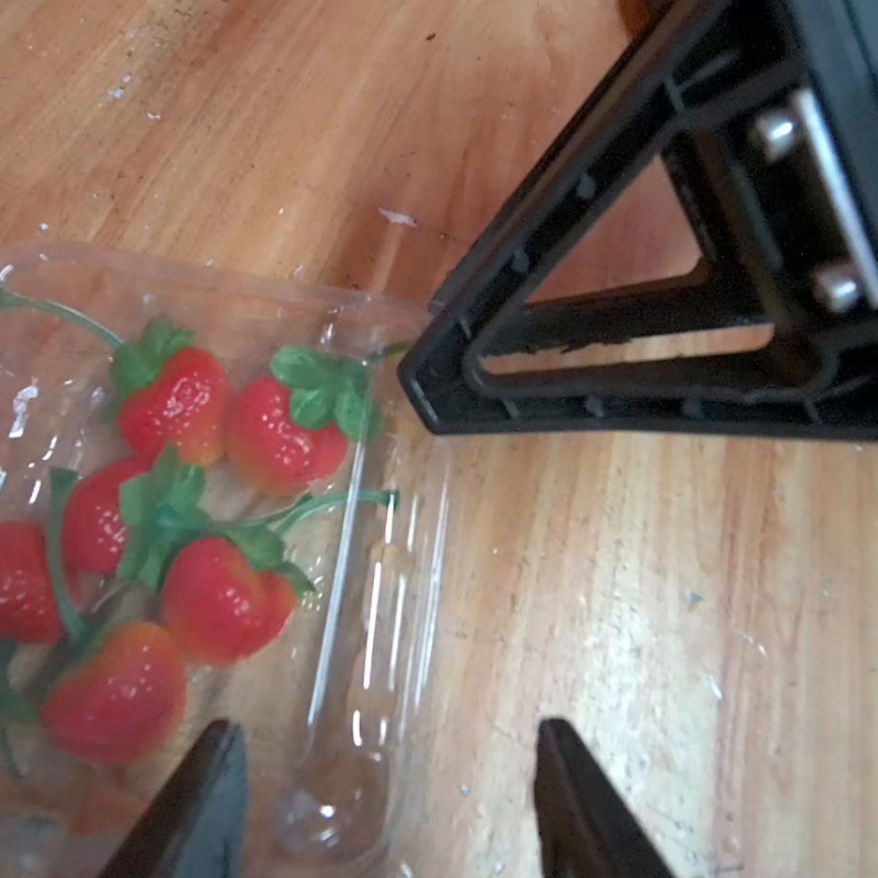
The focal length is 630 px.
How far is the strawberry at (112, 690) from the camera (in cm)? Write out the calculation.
Actual span: about 2.2 cm
Edges: (85, 661), (161, 741)
Span in pixels = sqrt((161 - 85)^2 + (741 - 661)^2) = 110 px
Distance from the camera = focal length * actual span / span in pixels = 630 * 2.2 / 110 = 12.6 cm
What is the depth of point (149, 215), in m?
0.178
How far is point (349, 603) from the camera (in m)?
0.144
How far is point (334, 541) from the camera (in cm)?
14.9
